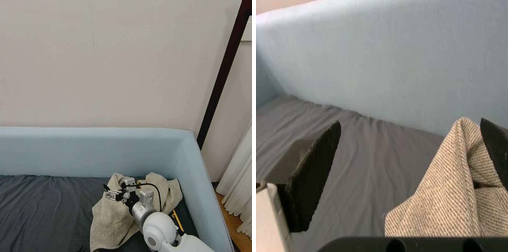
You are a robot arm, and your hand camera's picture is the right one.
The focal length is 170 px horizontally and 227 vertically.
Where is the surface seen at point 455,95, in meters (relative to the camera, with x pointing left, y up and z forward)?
(-0.233, 0.072, 0.522)

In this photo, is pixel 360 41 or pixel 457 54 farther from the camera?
pixel 360 41

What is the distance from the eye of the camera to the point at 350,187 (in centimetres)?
52.5

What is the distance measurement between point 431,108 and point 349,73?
37.9 cm

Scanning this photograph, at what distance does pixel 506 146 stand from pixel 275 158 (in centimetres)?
80.4

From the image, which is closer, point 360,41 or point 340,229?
point 340,229

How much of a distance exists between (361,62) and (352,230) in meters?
0.47

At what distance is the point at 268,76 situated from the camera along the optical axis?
1.19 m

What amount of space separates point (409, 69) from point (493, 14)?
0.869ft

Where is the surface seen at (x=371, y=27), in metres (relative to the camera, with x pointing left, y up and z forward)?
(0.036, 0.252, 0.592)

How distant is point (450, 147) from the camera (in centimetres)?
32.7

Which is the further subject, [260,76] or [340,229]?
[260,76]

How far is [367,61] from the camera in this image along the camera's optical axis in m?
0.67

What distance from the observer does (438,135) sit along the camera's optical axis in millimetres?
619

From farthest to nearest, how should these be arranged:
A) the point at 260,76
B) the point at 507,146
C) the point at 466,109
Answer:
the point at 260,76, the point at 466,109, the point at 507,146

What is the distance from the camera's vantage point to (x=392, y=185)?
49.0 cm

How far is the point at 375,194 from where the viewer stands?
0.48 m

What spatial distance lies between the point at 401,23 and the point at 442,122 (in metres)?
0.29

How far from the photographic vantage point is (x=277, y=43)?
1.00 metres

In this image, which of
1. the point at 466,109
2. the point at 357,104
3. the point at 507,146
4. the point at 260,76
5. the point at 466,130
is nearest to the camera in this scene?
the point at 507,146

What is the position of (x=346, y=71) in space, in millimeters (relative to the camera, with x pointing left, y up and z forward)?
(155, 180, 770)

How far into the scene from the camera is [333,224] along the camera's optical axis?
46.0 cm

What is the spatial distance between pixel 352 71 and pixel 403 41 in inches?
11.12
